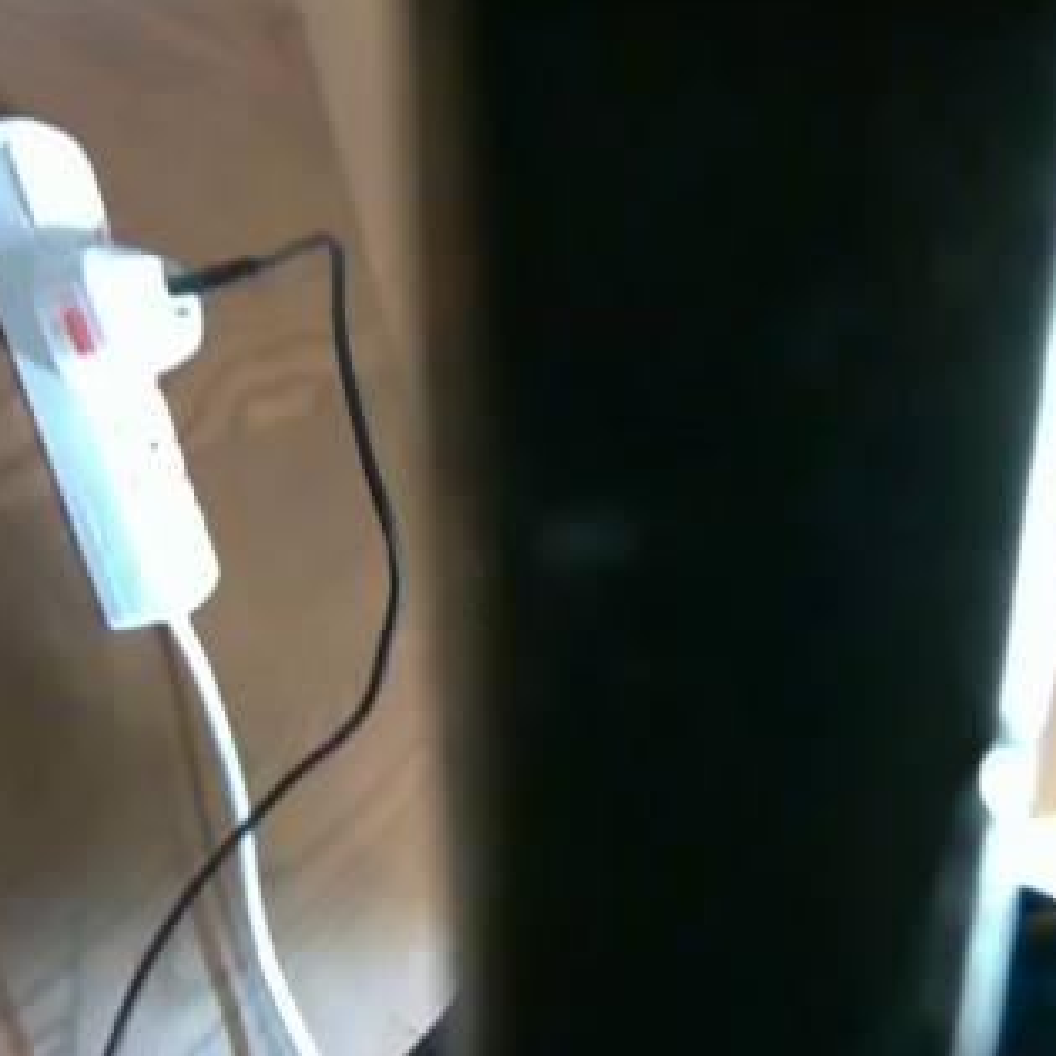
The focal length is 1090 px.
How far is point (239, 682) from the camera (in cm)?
53.4
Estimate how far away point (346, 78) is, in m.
0.809
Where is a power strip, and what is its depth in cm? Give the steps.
Location: (98, 326)
Endpoints: (29, 117), (201, 600)
Size in the image = √((201 - 29)² + (600 - 117)²) = 513 px
Actual size ≈ 20.3 cm
Distance from the camera = focal length · actual size / size in the image = 1090 · 20.3 / 513 = 43.1 cm
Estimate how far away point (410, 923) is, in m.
0.662
